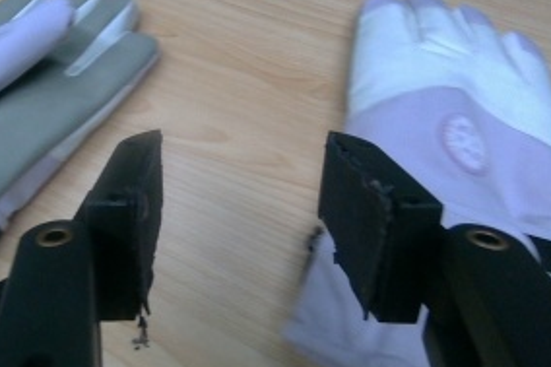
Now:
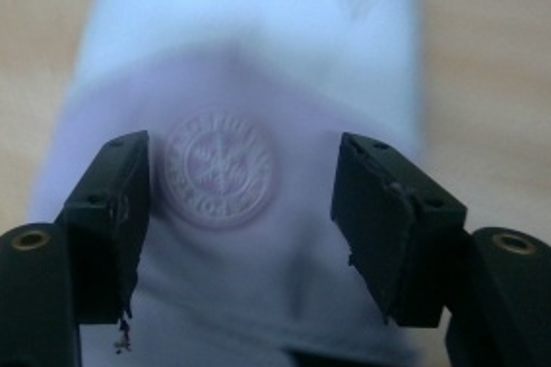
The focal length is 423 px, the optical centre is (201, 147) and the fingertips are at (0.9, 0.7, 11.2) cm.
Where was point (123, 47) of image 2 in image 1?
[438, 72]
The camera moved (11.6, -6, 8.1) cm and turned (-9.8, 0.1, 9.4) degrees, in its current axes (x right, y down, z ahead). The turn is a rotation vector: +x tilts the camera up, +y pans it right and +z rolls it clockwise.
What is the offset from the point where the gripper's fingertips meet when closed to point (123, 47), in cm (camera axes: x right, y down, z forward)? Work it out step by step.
Match in image 1: (438, 72)
Lens distortion: small
Corrected for the turn = (438, 72) rotated by (9.8, -0.1, -9.4) degrees = (428, -46)
Parallax in x = 428 - 123 = 305 px
Pixels from centre = 428 - 201 = 227 px
Depth = (focal length × move right - pixels from centre × move ahead) / parallax = (423 × 11.6 - 227 × 8.1) / 305 = (4906.8 - 1838.7) / 305 = 3068.1 / 305 = 10.1 cm
Right of the camera = (x - centre x) × depth / focal length = (123 - 201) × 10.1 / 423 = -1.9 cm
Down from the camera = (y - centre y) × depth / focal length = (47 - 147) × 10.1 / 423 = -2.4 cm
From the fingertips = (right, down, depth) - fingertips = (-1.9, -2.4, 10.1) - (0.9, 0.7, 11.2) = (-2.8, -3.1, -1.1) cm
Between the fingers? no
